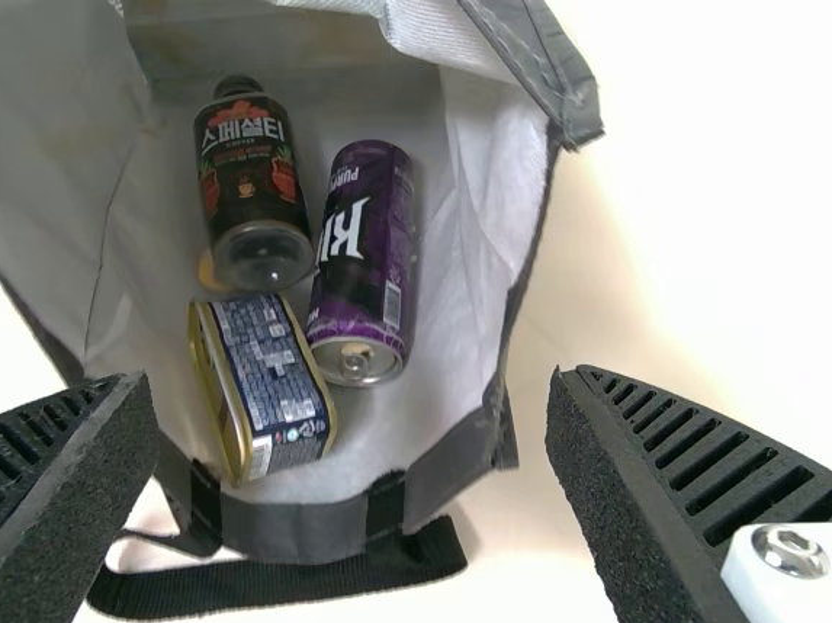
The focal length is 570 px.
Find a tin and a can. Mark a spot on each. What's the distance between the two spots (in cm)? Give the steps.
Tin: at (244, 148), depth ≈ 35.1 cm
Can: at (270, 407), depth ≈ 27.2 cm
Gap across the image ≈ 15.5 cm
Depth gap = 35.1 − 27.2 = 7.9 cm
Distance = √(gap across the image² + depth gap²) = √(15.5² + 7.9²) = 17.4 cm
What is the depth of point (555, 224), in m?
0.396
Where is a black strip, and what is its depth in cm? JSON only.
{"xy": [429, 555], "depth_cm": 27.5}
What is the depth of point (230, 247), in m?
0.332
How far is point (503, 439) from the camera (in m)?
0.217
